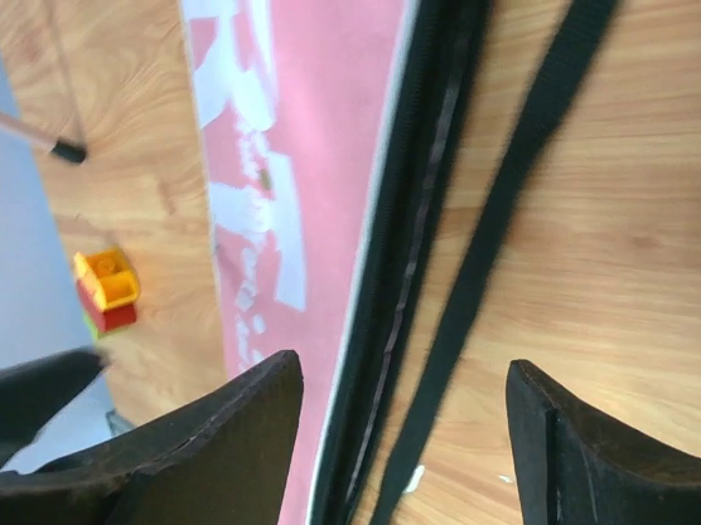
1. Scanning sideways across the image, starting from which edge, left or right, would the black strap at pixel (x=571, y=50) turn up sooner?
right
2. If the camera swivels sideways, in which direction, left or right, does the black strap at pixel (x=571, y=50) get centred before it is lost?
right
